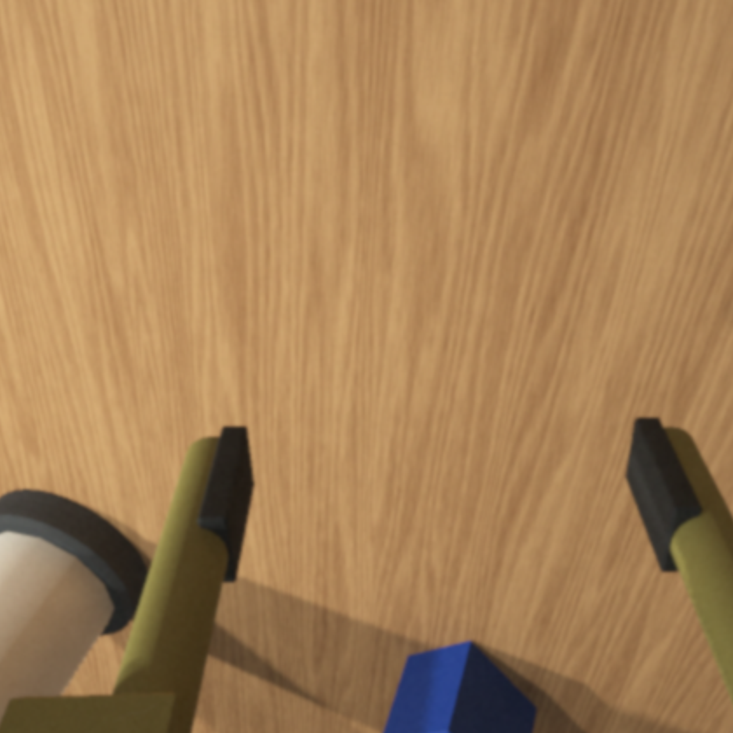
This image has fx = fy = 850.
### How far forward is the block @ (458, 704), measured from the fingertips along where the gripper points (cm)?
Something like 9.6cm.

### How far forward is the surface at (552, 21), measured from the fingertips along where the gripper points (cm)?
Something like 9.4cm.

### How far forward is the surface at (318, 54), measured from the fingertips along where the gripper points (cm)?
Something like 11.6cm.

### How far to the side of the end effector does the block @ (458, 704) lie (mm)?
About 18mm to the right.

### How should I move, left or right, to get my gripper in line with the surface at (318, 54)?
For the surface at (318, 54), it's left.

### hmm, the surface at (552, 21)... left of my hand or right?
Should be right.

